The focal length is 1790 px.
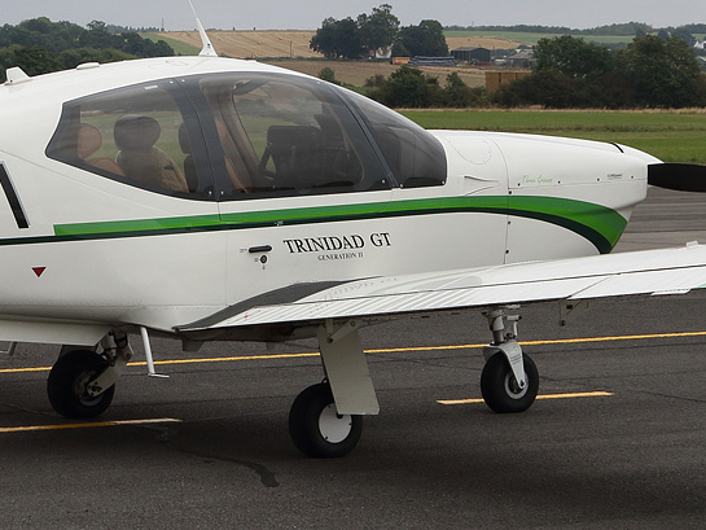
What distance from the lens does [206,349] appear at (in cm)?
1762

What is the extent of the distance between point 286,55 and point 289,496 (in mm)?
9018

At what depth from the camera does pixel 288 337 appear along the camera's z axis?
12.2 meters

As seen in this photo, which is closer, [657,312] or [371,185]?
[371,185]

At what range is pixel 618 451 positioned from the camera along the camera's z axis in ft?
42.3

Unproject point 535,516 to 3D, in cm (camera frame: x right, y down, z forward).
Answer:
(106, 148, 1085)

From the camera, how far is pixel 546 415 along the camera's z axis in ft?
47.1

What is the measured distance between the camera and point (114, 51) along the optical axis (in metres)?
14.4

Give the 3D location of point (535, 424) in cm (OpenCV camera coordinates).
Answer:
(137, 121, 1393)

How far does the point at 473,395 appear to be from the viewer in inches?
600

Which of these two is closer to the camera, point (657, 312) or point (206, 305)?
point (206, 305)

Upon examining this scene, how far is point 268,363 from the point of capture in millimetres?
16808

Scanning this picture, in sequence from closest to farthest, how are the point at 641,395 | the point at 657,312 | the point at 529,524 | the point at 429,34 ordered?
the point at 529,524, the point at 641,395, the point at 657,312, the point at 429,34

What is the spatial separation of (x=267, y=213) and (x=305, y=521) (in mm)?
2569

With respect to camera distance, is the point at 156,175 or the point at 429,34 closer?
the point at 156,175

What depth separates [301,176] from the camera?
41.0 ft

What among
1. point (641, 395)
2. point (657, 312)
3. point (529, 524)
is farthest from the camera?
point (657, 312)

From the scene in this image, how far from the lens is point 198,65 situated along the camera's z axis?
1256 centimetres

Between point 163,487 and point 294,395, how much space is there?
3.88 m

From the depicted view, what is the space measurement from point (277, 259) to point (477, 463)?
1.93 m

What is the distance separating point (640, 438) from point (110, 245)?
4245mm

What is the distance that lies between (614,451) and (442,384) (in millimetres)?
3089

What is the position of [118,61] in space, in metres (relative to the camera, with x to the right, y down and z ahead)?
(-1.68, -1.47, 12.79)
